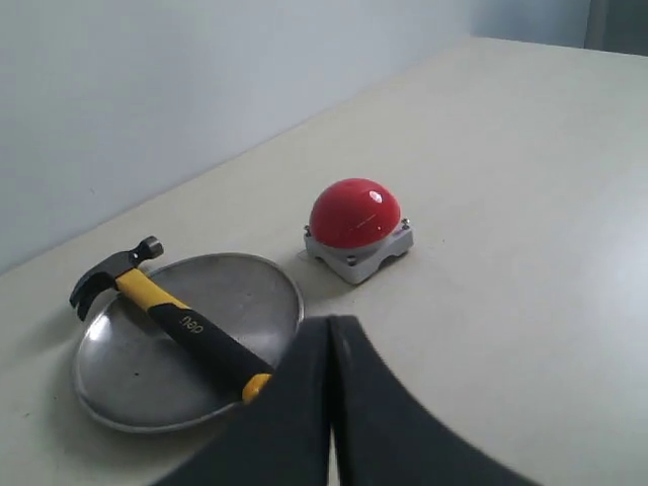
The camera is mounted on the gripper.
To fit around the red button at (356, 212), the fingers should spread 85 millimeters.
The camera sees the red button at (356, 212) at a depth of 459 millimeters.
